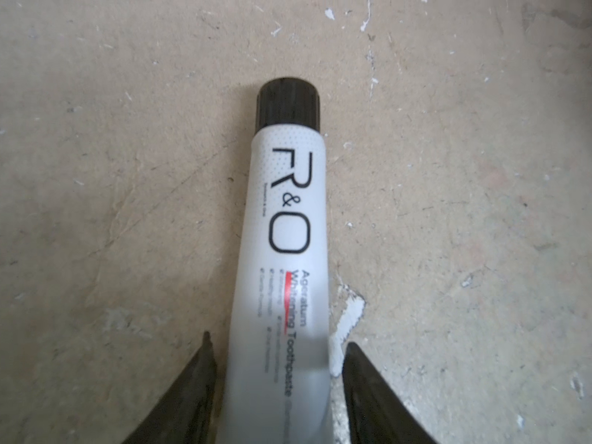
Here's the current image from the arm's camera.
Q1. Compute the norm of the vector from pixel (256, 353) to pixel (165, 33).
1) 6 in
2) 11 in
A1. 1

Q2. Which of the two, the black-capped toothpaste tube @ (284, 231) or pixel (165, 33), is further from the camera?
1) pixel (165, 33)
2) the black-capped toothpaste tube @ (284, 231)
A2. 1

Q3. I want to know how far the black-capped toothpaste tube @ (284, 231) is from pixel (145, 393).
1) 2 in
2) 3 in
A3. 2

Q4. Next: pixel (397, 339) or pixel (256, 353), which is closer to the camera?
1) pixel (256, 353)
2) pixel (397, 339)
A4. 1

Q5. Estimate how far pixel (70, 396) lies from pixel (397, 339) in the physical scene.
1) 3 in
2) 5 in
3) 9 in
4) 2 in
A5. 2

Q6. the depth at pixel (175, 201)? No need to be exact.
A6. 4 in

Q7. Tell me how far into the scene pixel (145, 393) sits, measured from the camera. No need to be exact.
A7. 4 in

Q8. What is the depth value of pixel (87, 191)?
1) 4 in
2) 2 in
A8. 1

